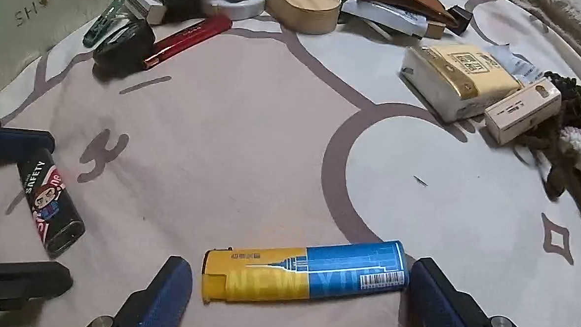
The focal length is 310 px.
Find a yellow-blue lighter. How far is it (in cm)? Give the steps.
Location: (305, 274)
Opposite edges: (303, 247), (306, 301)
Apparent size = √((306 − 303)² + (301 − 247)²) = 54 px
Actual size ≈ 2.0 cm
Depth = focal length × actual size ÷ apparent size = 310 × 2.0 ÷ 54 = 11.5 cm
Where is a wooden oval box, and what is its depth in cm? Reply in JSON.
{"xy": [302, 5], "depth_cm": 20.7}
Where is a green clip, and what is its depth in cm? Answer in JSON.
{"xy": [105, 20], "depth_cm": 19.6}
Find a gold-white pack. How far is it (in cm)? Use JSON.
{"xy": [463, 76], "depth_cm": 16.2}
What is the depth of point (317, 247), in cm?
12.2
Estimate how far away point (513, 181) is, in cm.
15.1
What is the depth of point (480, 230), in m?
0.131
